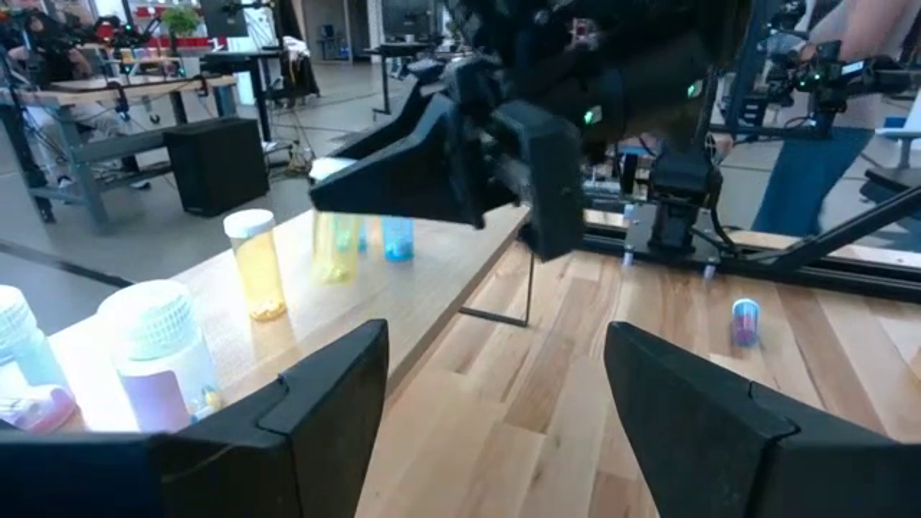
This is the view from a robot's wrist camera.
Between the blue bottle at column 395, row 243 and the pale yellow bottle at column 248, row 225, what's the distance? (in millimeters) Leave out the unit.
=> 112
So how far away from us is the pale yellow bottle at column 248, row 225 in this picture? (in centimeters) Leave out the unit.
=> 26.1
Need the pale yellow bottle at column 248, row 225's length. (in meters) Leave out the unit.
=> 0.066
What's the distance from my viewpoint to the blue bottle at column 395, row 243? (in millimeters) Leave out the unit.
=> 349
